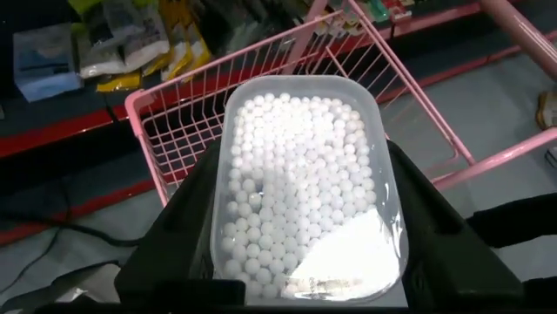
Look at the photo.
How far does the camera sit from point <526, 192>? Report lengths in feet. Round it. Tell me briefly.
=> Point <526, 192> lies at roughly 5 ft from the camera.
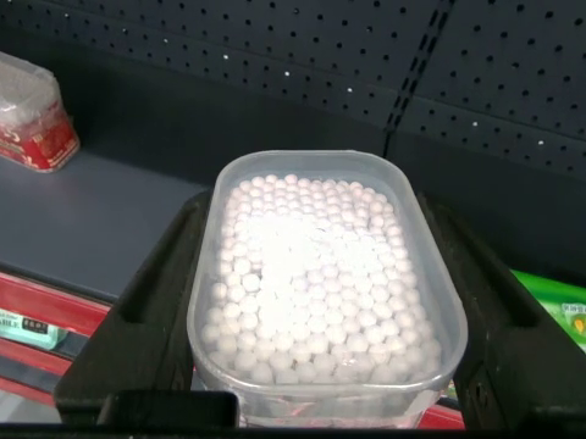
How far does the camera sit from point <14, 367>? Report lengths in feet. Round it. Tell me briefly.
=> Point <14, 367> lies at roughly 3 ft from the camera.
